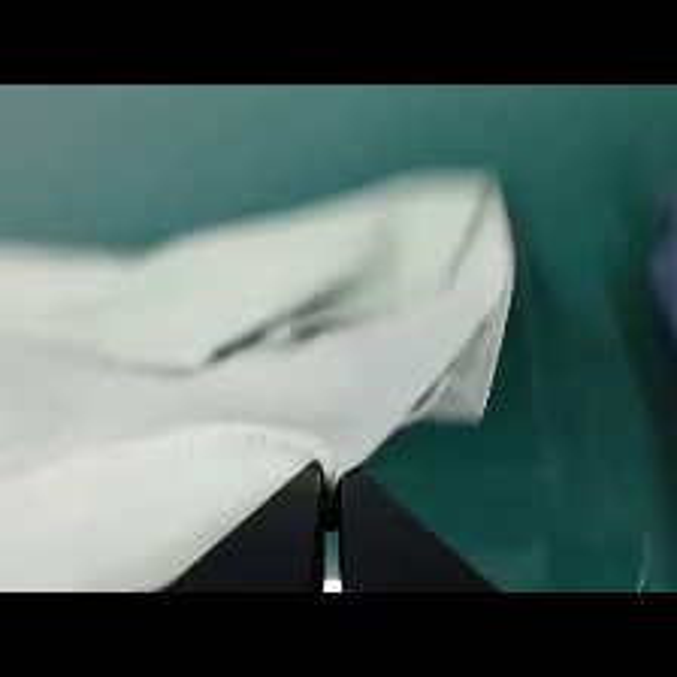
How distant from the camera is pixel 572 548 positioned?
38.8 centimetres

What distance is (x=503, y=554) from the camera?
0.397 metres

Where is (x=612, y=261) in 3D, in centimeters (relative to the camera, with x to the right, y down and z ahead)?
(18.2, -6.6, 39.8)

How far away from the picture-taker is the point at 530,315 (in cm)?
40.7

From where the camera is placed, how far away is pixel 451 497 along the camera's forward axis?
40.6 centimetres

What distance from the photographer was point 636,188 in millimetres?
394

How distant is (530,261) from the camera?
40.6cm

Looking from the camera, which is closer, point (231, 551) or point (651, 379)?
point (231, 551)

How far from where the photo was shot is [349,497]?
0.141 m

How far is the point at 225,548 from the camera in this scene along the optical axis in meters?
0.117

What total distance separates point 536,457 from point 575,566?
6.3 cm

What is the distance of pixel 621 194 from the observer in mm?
395

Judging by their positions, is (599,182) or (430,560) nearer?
(430,560)

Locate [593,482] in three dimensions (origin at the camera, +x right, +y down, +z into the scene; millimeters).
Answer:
(169, 60, 391)

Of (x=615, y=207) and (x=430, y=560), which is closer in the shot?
(x=430, y=560)

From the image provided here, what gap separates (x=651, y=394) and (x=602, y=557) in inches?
3.77

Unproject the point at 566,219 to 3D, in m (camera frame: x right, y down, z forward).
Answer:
(0.157, -0.091, 0.400)

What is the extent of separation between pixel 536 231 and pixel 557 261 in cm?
2.2

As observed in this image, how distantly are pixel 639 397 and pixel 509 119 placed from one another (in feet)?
0.579

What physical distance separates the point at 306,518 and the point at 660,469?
1.066ft

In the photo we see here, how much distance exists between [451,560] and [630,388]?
12.94 inches
